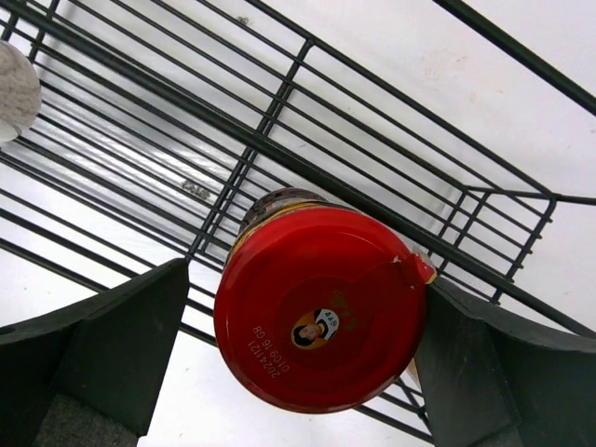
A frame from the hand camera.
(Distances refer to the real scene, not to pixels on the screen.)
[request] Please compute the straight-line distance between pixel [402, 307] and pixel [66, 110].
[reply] Just about 0.367 m.
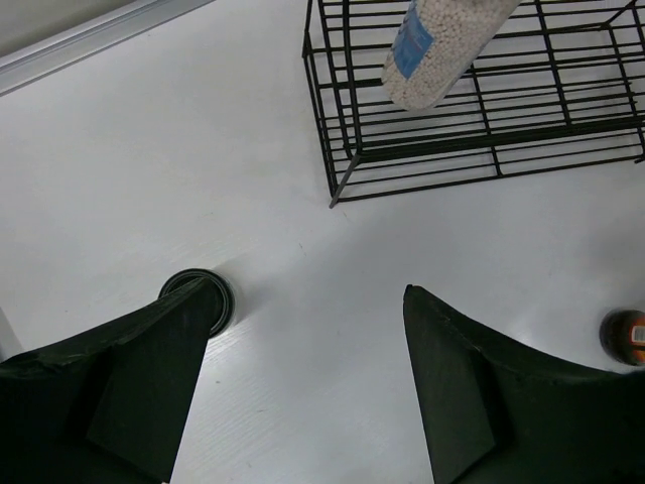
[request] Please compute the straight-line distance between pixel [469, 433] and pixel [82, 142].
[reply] Just about 0.494 m.
